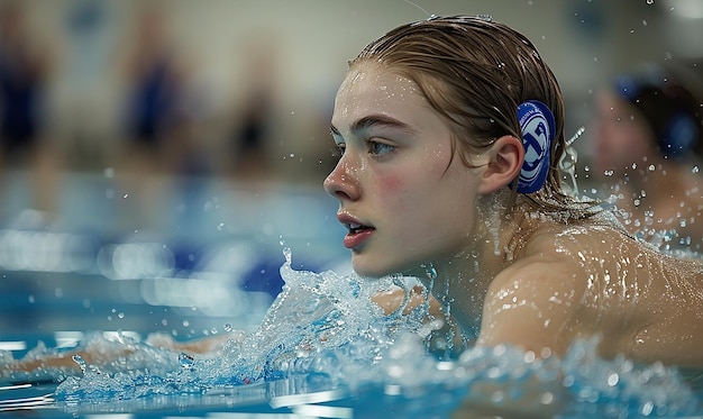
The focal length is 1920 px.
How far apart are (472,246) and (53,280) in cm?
701

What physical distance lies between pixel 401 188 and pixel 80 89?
17.0m

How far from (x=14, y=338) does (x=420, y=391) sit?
11.8 ft

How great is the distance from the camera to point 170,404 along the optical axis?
320cm

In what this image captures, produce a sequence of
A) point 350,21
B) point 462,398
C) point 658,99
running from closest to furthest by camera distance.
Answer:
point 462,398, point 658,99, point 350,21

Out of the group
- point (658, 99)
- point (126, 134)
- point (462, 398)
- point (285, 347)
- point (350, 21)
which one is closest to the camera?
point (462, 398)

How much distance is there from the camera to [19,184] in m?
16.4

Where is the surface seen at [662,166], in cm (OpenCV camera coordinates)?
(135, -19, 836)

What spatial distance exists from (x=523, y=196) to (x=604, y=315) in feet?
1.92

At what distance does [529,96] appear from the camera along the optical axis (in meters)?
3.64

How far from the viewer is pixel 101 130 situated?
20406mm

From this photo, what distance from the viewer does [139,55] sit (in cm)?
1764

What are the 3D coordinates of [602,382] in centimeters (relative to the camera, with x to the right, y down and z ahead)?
(36, 25, 277)

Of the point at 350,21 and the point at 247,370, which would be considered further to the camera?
the point at 350,21

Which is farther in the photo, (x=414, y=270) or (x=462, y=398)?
(x=414, y=270)

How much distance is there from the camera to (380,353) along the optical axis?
3.72 metres

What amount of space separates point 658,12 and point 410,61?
20.0 m

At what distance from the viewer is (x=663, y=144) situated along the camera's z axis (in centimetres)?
797

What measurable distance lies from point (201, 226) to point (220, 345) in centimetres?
984

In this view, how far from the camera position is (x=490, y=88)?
138 inches

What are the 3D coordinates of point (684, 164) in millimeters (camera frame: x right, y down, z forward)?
(1432, -193, 8258)

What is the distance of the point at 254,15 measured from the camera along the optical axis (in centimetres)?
2191

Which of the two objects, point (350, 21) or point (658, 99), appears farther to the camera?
point (350, 21)
